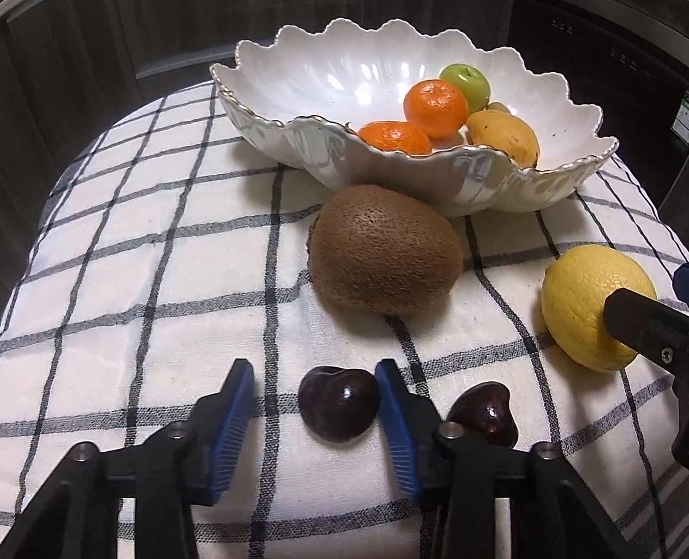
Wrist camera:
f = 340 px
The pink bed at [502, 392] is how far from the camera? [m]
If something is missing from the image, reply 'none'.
none

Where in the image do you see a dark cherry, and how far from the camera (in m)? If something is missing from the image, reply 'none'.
[340, 403], 0.102 m

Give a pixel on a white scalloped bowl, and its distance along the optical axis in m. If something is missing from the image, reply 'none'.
[476, 179], 0.123 m

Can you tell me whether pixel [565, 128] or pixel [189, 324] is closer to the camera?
The closer one is pixel [189, 324].

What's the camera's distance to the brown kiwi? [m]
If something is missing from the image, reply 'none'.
Somewhere near 0.116 m.

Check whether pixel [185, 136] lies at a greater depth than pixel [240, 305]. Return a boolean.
True

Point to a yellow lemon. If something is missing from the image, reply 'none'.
[591, 304]

